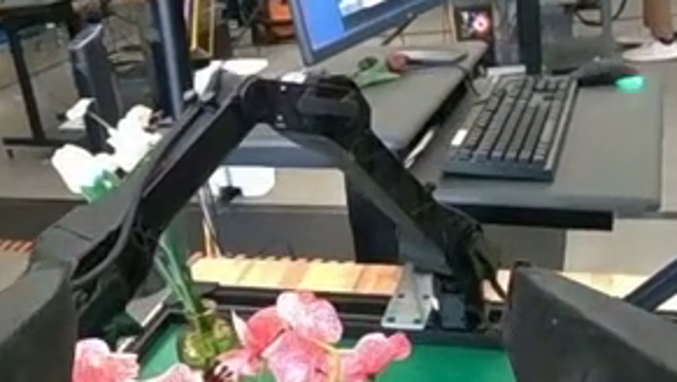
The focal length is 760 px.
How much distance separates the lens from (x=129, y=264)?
0.528 metres

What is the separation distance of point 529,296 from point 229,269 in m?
1.005

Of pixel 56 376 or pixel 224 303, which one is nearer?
pixel 56 376

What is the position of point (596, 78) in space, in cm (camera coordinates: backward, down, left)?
(-150.1, -21.5, -47.8)

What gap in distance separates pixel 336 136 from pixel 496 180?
0.535 metres

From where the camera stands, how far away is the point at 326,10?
1135mm

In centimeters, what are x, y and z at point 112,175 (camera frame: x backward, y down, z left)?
(-66.2, -1.4, 20.5)

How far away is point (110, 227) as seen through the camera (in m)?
0.525

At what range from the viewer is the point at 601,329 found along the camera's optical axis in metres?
0.089

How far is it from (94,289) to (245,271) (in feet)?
1.894

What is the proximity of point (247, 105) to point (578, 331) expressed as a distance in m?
0.517

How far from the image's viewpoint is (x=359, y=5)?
1.222 meters

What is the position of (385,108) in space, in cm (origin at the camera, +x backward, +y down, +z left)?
(-130.5, -14.1, -7.3)

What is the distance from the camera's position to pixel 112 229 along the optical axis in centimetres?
52.2

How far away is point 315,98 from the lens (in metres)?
0.614

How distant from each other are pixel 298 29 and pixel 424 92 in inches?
13.96

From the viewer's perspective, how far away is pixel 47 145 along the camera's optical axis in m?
4.486

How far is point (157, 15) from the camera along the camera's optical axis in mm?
1260

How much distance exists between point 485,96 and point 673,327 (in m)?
1.345
